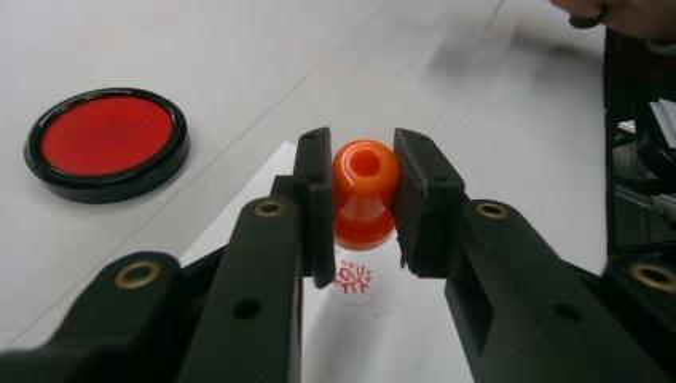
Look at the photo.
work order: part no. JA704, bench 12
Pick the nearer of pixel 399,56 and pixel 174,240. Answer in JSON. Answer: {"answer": "pixel 174,240"}
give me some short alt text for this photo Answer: a robot gripper holds an orange stamp over a marked sheet of paper, with a red ink pad nearby.
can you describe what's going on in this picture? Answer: a dark gripper is holding a shiny orange object with a pinched middle above a white sheet of paper that has a red stamped mark on it. a round red ink pad in a black case sits to the left on a pale tabletop. part of someone's hand shows in the top right corner.
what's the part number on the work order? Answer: JA704
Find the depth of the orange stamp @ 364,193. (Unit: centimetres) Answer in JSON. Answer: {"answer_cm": 8.5}
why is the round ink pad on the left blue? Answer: it's actually red, set in a black case.
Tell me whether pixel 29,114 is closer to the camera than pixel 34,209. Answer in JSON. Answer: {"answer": false}
